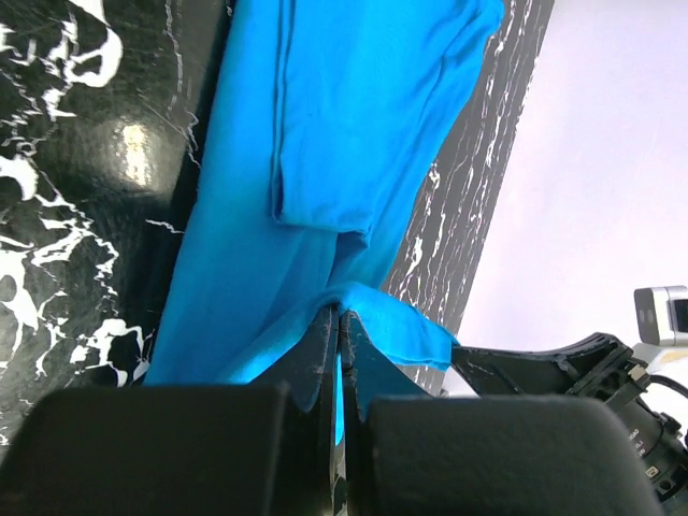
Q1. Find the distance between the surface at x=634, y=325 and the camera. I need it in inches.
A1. approx. 24.4in

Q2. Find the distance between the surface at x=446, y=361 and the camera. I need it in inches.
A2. approx. 12.8in

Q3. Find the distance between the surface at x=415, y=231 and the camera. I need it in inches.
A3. approx. 16.2in

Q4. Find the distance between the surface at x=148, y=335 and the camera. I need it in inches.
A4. approx. 7.7in

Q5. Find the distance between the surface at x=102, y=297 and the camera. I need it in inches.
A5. approx. 6.7in

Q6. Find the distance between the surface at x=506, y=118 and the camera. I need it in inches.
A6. approx. 20.9in

